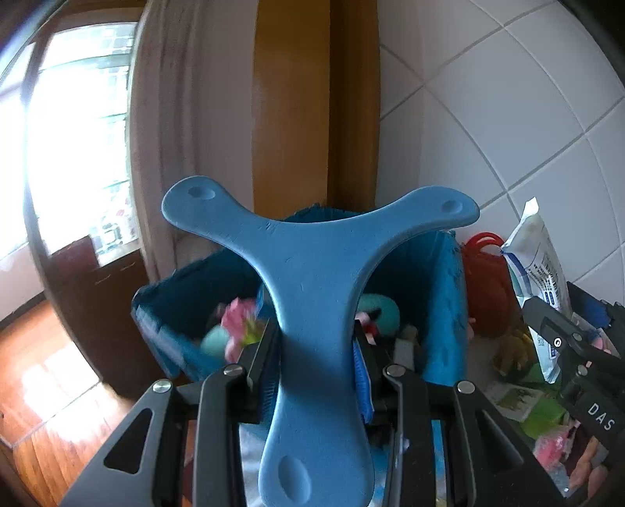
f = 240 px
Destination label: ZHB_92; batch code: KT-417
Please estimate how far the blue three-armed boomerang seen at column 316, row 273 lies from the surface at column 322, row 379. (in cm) Straight line: 5.4 centimeters.
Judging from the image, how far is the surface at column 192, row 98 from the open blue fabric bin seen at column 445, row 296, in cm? 140.2 centimeters or so.
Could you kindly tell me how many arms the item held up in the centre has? It has three arms.
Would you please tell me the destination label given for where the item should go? ZHB_92
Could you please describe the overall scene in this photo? A black gripper holds a light blue, three-armed object in front of an open blue fabric bin with colourful items inside. More assorted items, including a red object and a white packet, sit to the right by a white tiled wall. On the left there is a bright window or glass door and a shiny brown floor.
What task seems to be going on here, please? Possibly putting away toys
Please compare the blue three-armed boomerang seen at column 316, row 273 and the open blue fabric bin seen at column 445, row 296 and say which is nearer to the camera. The blue three-armed boomerang is the nearer one.
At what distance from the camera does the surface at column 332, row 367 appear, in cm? Around 9.6 centimeters.
